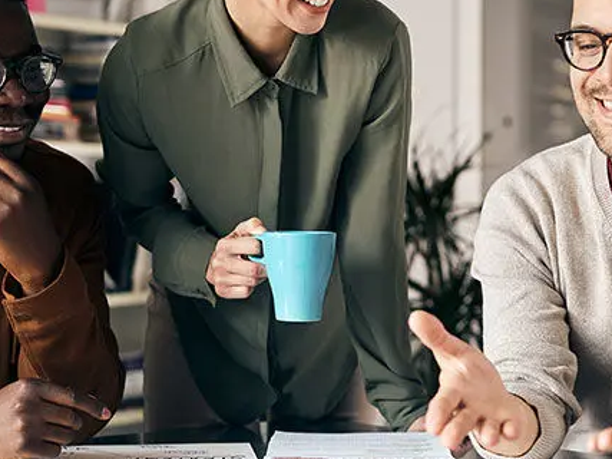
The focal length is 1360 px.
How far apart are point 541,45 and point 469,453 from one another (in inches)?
110

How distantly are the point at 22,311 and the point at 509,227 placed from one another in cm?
64

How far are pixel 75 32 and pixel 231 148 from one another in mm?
2002

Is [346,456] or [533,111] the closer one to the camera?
[346,456]

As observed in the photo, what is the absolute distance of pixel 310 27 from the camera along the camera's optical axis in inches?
78.9

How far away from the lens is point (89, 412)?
61.2 inches

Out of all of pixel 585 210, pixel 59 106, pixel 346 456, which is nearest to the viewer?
pixel 346 456

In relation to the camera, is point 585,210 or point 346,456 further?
point 585,210

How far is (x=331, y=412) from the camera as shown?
224 cm

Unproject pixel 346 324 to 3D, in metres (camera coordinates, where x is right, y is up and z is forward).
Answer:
(0.07, -0.16, 2.22)

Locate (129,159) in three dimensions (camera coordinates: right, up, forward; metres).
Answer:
(-0.26, 0.10, 2.08)

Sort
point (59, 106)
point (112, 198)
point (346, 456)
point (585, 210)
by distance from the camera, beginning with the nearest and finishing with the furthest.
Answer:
point (346, 456) → point (585, 210) → point (112, 198) → point (59, 106)

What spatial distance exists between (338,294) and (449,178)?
4.66 feet

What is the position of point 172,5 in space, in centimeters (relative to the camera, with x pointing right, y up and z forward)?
(-20, 35, 215)

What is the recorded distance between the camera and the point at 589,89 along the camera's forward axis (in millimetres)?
1759

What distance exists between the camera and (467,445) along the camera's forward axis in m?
1.62

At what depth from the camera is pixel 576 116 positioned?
4.06m

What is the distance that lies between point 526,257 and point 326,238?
0.33 meters

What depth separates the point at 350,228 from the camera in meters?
2.09

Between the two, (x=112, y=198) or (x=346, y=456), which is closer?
(x=346, y=456)

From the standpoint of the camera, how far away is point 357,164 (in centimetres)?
210

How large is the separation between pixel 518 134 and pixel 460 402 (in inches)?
111

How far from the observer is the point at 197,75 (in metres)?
2.07
